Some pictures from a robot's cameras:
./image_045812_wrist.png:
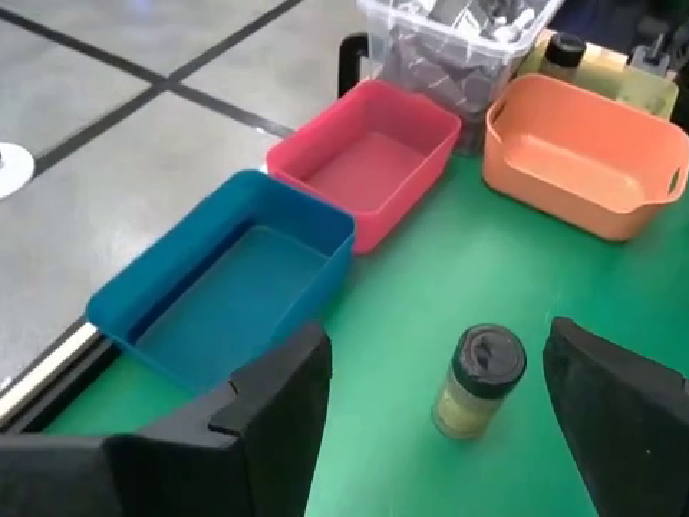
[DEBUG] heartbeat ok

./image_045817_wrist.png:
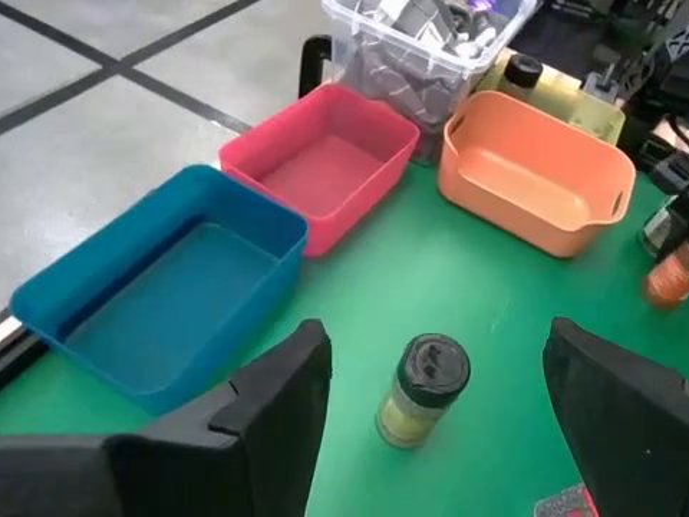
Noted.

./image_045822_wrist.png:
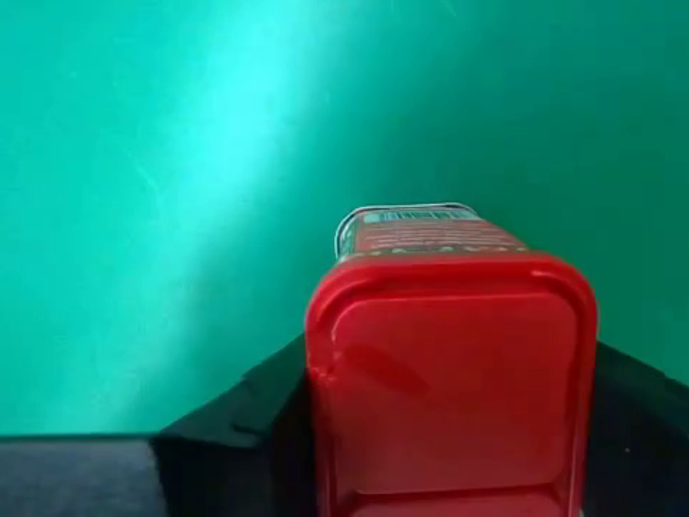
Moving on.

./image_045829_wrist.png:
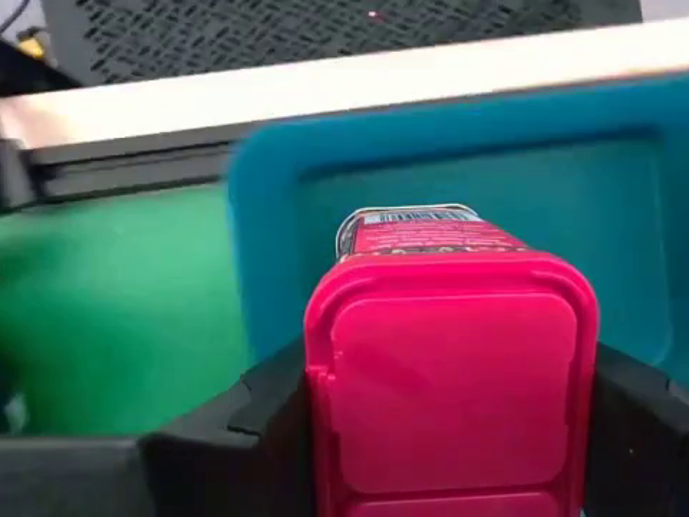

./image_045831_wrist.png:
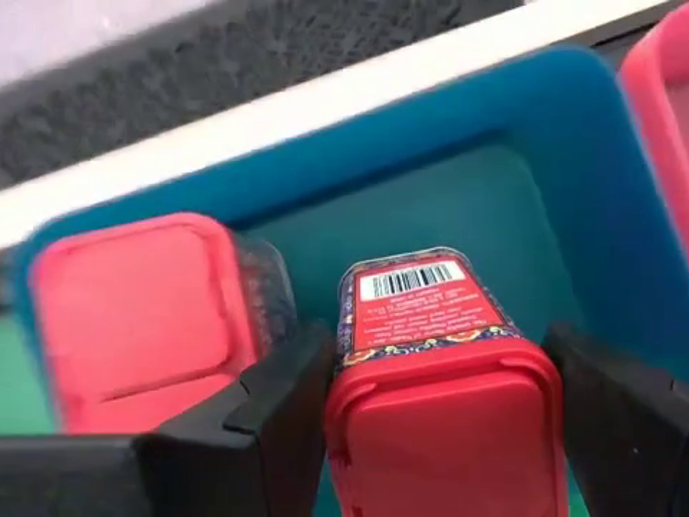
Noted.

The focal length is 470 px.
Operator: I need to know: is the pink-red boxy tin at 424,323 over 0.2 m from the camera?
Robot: No.
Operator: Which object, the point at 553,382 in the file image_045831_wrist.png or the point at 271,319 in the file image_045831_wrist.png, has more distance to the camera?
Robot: The point at 271,319 in the file image_045831_wrist.png.
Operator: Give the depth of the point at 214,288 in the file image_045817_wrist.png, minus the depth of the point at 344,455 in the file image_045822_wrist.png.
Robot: 0.352 m.
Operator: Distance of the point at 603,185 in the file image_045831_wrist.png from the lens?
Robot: 0.160 m.
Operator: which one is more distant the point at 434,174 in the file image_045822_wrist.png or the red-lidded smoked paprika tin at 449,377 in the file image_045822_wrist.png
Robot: The point at 434,174 in the file image_045822_wrist.png.
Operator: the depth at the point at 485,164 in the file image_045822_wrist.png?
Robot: 0.150 m.
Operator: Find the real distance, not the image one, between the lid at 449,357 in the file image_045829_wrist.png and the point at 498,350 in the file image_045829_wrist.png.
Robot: 0.008 m.
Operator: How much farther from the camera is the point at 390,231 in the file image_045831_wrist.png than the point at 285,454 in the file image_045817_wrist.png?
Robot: 0.130 m.
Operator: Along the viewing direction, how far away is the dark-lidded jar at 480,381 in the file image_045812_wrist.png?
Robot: 0.275 m.
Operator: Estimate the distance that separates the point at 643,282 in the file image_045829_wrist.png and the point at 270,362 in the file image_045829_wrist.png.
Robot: 0.195 m.
